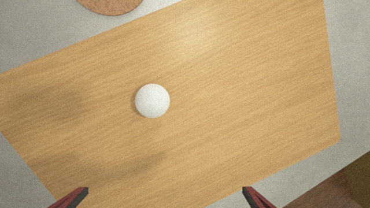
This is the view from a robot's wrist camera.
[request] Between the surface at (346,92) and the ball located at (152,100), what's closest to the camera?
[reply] the ball located at (152,100)
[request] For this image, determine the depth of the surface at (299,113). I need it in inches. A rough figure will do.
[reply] 12 inches
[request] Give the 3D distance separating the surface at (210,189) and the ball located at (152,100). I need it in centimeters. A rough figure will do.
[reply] 20 centimeters
